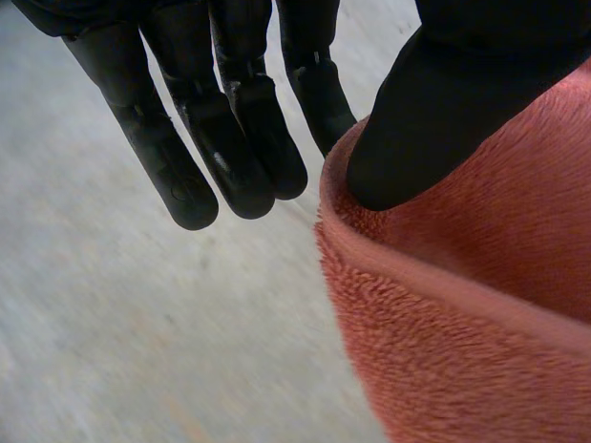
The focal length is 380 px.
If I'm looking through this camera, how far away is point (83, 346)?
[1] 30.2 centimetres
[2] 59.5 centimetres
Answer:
[2] 59.5 centimetres
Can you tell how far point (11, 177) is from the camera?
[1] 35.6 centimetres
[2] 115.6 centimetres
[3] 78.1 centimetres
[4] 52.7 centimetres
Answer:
[3] 78.1 centimetres
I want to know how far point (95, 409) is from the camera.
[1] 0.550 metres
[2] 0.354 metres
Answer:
[1] 0.550 metres
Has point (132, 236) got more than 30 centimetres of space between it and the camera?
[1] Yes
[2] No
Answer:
[1] Yes
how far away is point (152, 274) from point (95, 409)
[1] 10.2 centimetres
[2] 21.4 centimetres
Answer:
[2] 21.4 centimetres
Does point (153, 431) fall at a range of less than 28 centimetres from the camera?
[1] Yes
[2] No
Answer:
[2] No
